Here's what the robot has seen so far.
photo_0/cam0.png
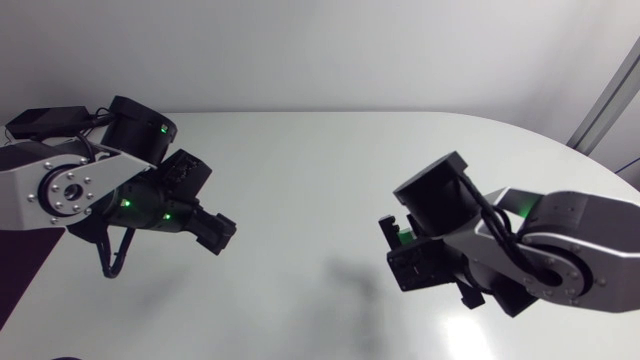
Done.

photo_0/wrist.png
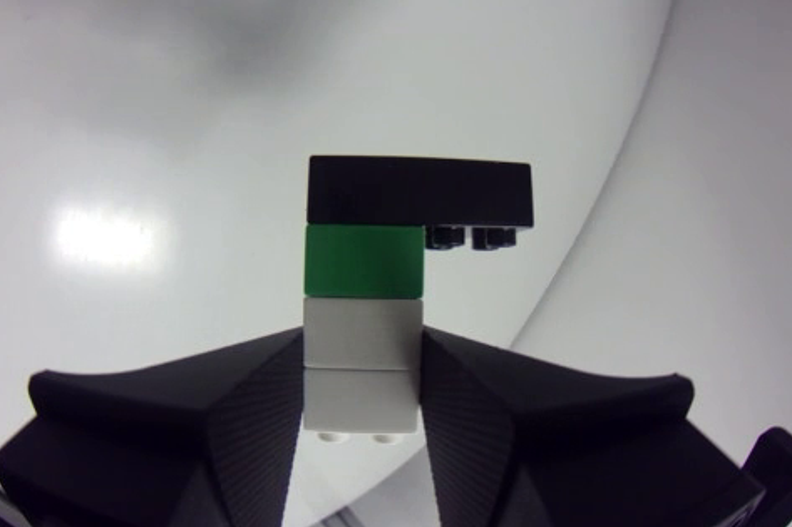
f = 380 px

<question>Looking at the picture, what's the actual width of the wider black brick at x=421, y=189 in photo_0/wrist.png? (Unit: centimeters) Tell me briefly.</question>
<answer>Approximately 1.8 centimeters.</answer>
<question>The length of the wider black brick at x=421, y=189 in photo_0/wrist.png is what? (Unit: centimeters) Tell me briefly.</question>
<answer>Approximately 6.4 centimeters.</answer>
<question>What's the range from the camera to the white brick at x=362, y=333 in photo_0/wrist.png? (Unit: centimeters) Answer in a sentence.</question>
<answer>It's about 10.1 centimeters away.</answer>
